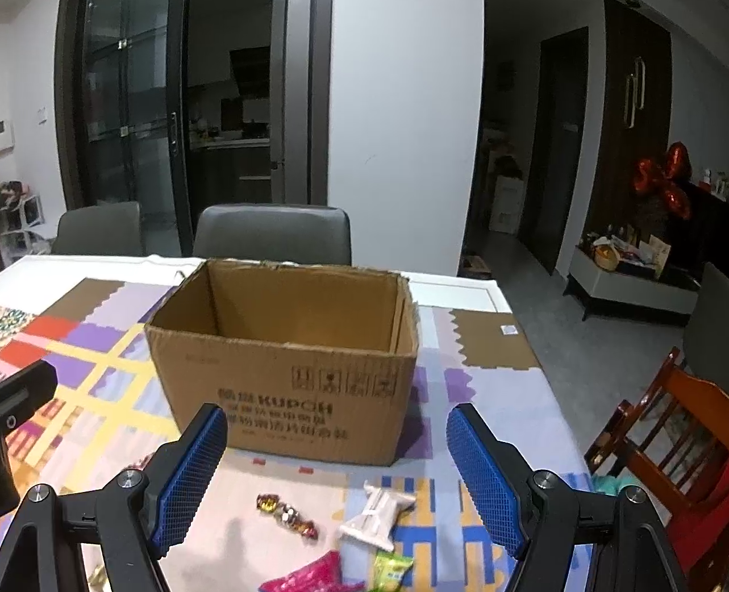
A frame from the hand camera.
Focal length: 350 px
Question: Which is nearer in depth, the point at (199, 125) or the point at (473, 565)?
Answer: The point at (473, 565).

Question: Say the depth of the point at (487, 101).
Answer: Approx. 3.38 m.

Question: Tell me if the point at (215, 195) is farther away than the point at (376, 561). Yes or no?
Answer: Yes.

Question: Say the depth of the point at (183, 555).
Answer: Approx. 0.21 m.

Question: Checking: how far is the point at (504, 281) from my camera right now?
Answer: Approx. 2.46 m.

